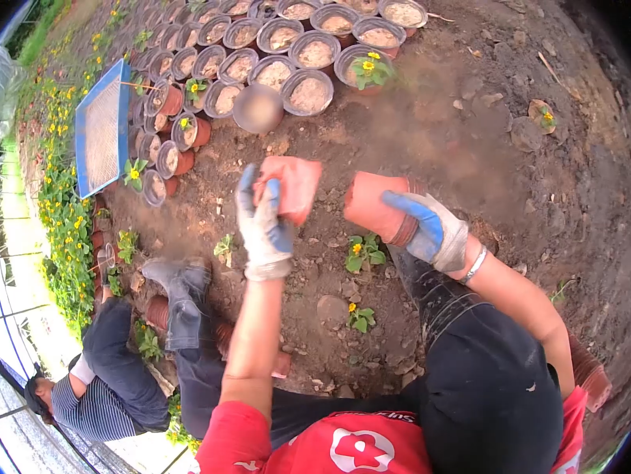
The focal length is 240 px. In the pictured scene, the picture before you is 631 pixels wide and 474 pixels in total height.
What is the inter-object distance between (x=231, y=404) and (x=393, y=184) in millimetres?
358

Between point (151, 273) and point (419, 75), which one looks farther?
point (151, 273)

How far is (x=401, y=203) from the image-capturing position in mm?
276

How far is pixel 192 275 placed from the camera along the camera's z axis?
56.8 cm

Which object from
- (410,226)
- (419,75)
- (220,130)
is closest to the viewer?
(410,226)

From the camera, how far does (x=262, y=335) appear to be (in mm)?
328

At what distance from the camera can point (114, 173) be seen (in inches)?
22.68

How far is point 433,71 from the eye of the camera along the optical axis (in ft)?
1.201

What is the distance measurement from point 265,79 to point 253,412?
1.911ft

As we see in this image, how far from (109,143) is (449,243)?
37.35 inches

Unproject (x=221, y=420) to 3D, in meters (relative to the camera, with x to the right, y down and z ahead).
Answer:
(-0.115, 0.226, 0.219)

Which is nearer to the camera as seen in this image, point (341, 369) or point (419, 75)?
point (419, 75)

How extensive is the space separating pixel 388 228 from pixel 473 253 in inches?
4.75

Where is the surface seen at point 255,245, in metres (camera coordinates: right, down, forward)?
(-0.080, 0.011, 0.317)

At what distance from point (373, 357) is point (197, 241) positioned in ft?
1.845

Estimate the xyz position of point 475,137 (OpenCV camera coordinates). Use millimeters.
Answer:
(327, -205, 382)

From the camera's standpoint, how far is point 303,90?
420 mm

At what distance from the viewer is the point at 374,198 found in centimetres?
30.1

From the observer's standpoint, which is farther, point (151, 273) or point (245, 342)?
point (151, 273)

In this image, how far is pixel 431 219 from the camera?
0.857ft

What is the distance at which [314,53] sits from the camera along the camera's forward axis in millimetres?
390

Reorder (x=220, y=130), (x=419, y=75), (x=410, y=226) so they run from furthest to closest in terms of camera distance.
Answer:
(x=220, y=130)
(x=419, y=75)
(x=410, y=226)

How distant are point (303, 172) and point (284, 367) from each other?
0.505 meters
